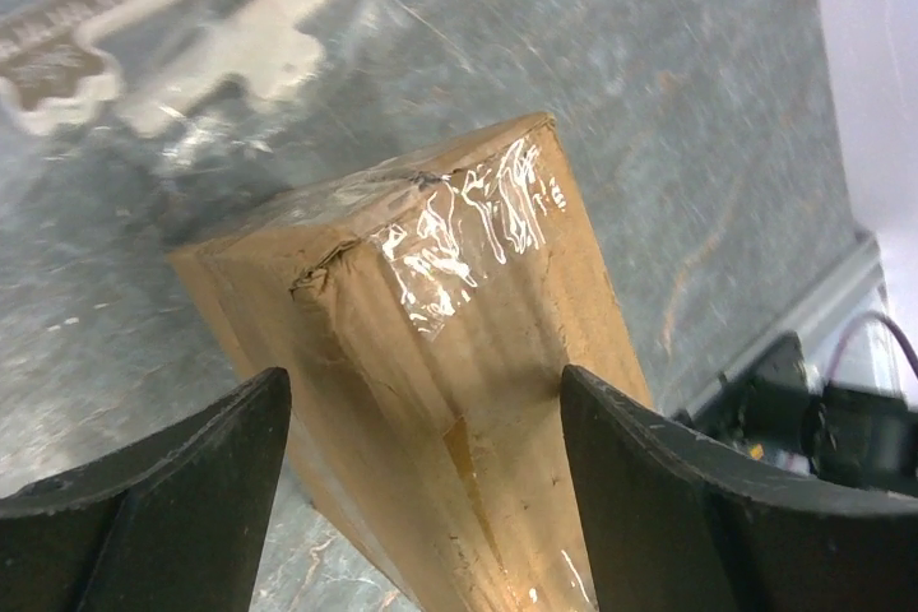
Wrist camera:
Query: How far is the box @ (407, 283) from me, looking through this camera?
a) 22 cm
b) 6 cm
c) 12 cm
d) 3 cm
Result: c
